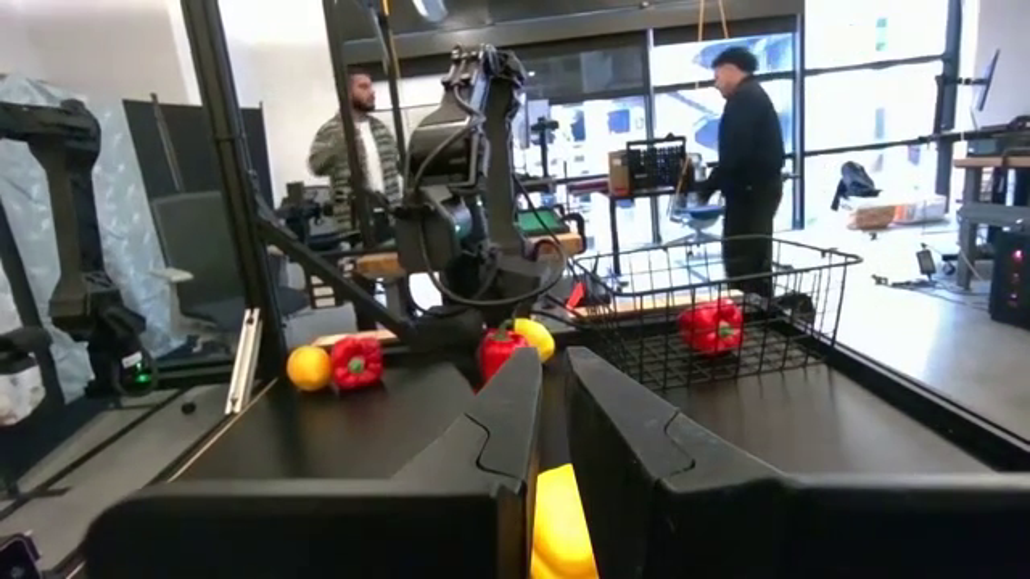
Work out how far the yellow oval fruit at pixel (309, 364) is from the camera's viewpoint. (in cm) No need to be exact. Roughly 68 centimeters.
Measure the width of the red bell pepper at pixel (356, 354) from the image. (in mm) About 64 millimeters across.
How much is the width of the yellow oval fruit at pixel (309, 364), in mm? About 56 millimeters, judging by the image.
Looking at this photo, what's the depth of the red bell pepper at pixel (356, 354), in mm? The red bell pepper at pixel (356, 354) sits about 689 millimeters away.
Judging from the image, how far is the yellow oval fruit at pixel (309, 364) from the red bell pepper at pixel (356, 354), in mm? I'd say 60 millimeters.
